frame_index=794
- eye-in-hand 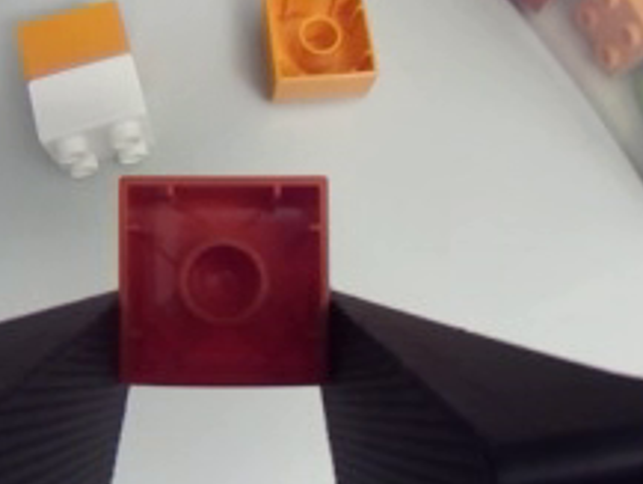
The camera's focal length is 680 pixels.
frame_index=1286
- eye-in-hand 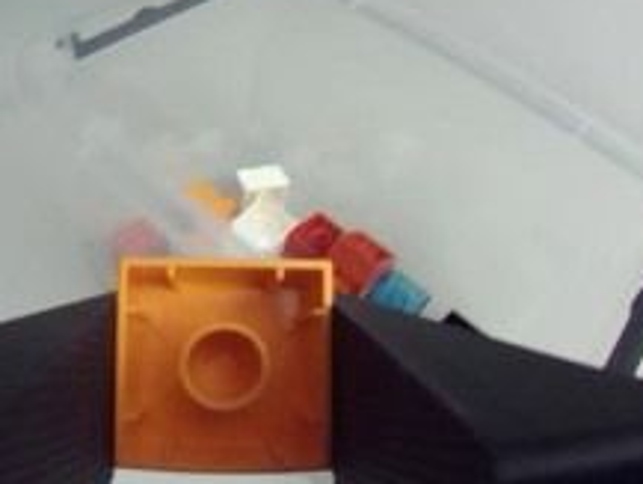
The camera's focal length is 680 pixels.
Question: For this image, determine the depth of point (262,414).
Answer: 9.6 cm

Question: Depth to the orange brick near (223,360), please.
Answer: 9.6 cm

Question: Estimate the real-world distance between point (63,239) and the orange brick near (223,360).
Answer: 36.6 cm

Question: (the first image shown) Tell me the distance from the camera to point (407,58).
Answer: 22.7 cm

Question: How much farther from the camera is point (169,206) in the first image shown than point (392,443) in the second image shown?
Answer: 2.9 cm

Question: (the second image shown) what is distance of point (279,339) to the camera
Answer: 9.8 cm

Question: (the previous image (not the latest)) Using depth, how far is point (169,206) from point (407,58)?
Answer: 15.0 cm

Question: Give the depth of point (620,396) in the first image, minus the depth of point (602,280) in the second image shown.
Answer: -28.6 cm

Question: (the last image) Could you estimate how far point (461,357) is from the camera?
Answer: 6.9 cm

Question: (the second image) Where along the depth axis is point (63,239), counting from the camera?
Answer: 42.7 cm

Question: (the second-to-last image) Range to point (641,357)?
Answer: 21.9 cm

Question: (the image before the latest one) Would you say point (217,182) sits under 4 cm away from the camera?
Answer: no

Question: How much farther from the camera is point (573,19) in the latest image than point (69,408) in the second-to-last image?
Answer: 47.3 cm

